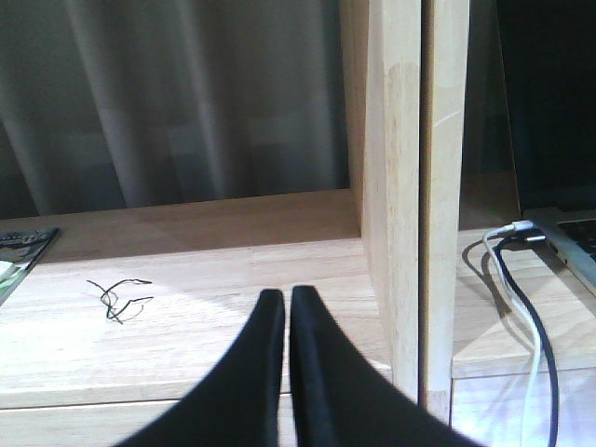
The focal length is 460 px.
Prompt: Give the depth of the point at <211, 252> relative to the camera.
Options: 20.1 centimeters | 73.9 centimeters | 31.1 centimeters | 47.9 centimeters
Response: 47.9 centimeters

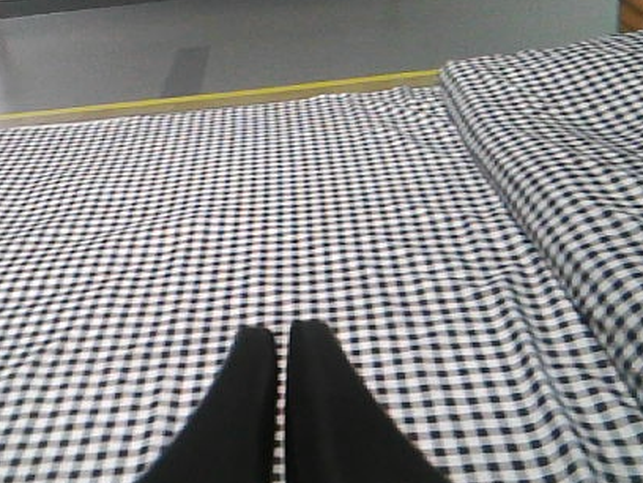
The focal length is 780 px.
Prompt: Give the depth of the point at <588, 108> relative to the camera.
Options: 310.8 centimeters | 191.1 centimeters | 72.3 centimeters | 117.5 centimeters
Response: 117.5 centimeters

